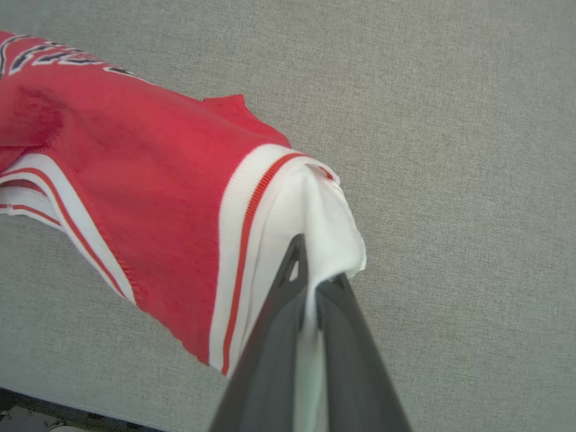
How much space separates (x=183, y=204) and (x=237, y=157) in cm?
3.3

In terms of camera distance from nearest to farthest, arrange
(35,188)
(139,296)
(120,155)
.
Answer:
(120,155) → (139,296) → (35,188)

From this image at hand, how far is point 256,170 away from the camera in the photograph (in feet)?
0.354

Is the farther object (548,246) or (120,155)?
(548,246)

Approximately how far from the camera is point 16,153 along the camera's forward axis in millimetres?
180

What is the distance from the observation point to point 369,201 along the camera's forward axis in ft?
0.742

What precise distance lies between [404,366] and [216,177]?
0.668 feet

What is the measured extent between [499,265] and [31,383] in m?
0.378

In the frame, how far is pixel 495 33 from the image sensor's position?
0.831 ft

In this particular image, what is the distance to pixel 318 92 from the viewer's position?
0.772 feet

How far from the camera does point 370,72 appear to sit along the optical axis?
0.240 meters

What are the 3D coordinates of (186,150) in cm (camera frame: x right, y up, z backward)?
(-4.0, 2.6, -11.8)

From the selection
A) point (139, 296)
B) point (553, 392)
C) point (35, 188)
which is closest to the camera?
point (139, 296)

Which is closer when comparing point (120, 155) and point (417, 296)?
point (120, 155)

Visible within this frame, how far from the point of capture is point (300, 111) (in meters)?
0.233

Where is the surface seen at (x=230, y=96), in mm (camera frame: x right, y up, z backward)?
(-44, 91, -226)

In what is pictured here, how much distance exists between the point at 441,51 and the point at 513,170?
0.119 meters

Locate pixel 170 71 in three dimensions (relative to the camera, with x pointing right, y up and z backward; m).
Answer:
(-0.094, 0.115, -0.235)

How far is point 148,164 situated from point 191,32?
0.560ft

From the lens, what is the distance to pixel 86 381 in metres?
0.221

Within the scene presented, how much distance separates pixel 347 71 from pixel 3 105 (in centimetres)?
22.4

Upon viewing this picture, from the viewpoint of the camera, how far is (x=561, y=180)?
0.237m

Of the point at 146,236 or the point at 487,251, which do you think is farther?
the point at 487,251
